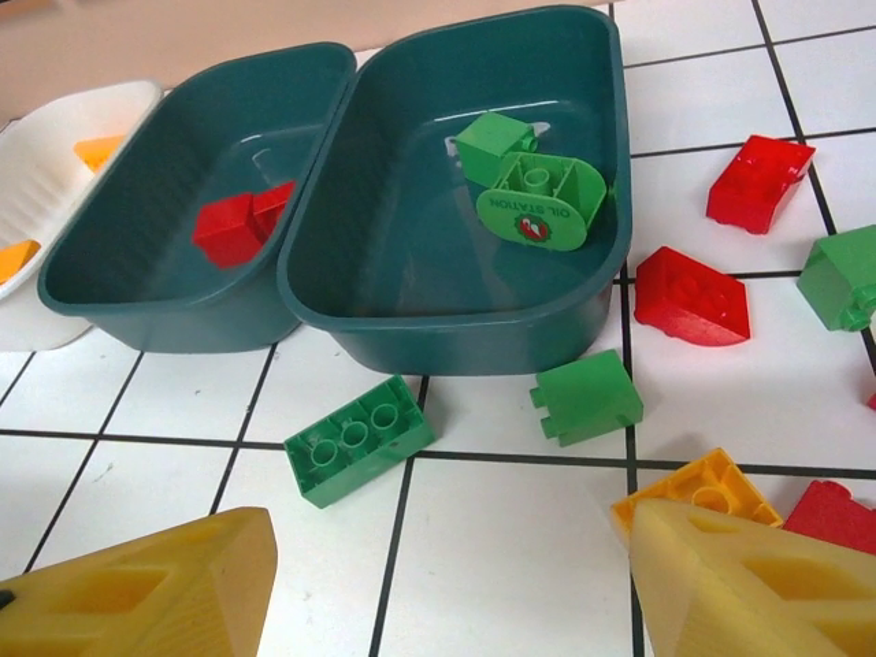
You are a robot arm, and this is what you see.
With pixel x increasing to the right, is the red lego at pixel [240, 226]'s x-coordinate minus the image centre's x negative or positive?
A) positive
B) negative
B

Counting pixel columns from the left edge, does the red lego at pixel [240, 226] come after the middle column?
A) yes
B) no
B

